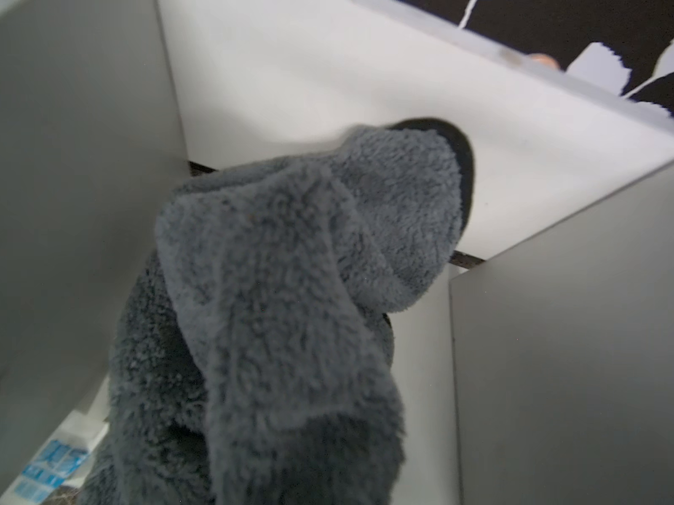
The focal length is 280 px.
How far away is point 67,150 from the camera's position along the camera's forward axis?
6.6 centimetres

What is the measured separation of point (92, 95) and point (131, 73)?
0.053ft

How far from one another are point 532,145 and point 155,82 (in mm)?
131

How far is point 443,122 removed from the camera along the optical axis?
0.334 feet

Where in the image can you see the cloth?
[284, 306]

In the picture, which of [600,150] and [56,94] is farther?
[600,150]

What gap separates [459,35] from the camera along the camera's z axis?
89 millimetres

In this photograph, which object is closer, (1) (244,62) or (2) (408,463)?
(1) (244,62)

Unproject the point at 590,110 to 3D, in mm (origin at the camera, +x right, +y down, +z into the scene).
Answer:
(78, -41, 96)

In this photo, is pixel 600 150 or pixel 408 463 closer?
pixel 600 150

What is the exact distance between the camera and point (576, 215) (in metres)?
0.127

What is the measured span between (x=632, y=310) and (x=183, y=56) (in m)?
0.169

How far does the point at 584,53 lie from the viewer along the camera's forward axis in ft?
1.002

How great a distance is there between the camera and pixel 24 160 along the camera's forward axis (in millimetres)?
56

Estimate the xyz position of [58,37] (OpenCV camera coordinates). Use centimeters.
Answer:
(-6.1, -4.4, 5.7)

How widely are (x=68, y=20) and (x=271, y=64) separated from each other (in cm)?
5.2

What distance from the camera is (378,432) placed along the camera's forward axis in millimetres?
54

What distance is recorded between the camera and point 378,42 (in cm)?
8.6
